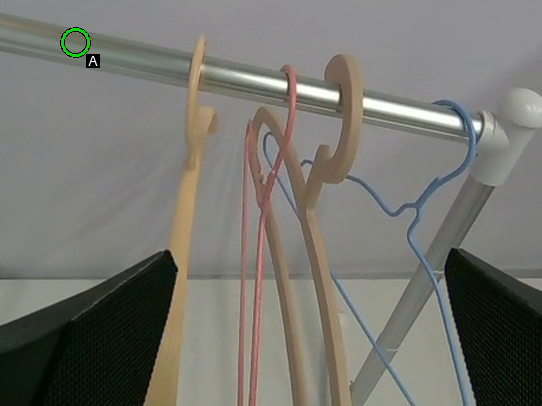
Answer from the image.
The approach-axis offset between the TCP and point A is 14.1 cm.
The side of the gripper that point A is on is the left.
